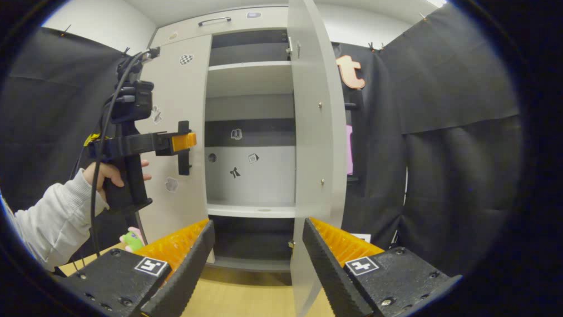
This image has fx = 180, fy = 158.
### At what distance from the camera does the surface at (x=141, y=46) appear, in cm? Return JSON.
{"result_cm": 79.1}

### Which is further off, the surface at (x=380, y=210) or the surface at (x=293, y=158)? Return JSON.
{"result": "surface at (x=380, y=210)"}

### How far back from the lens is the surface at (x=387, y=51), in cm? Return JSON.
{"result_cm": 86.9}

